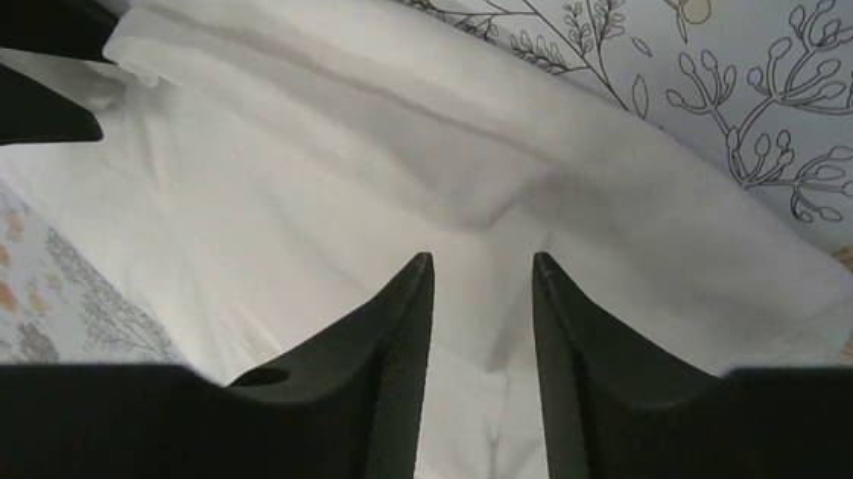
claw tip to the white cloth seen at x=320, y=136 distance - 78 millimetres
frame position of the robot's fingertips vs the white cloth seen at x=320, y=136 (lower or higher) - lower
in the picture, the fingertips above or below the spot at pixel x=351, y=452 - above
